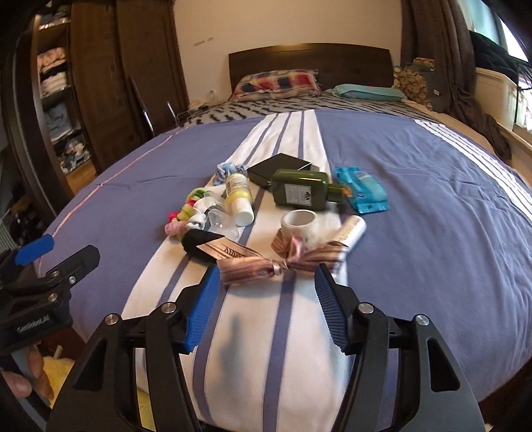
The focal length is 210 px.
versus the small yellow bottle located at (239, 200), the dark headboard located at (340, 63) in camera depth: farther
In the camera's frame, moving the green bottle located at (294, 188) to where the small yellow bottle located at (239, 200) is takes 6 cm left, 1 cm down and 1 cm forward.
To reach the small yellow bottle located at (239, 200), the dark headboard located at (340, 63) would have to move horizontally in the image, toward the left.
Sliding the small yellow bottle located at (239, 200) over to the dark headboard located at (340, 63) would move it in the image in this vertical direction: up.
